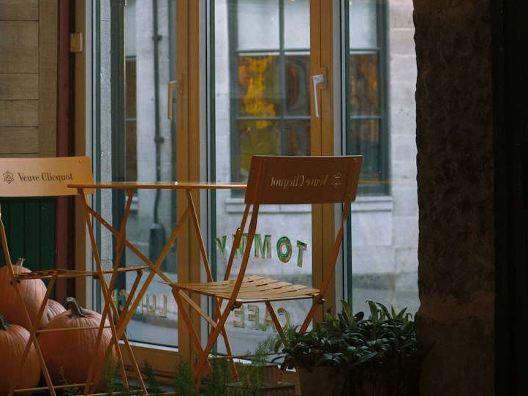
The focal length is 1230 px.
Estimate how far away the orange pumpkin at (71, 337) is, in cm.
462.1
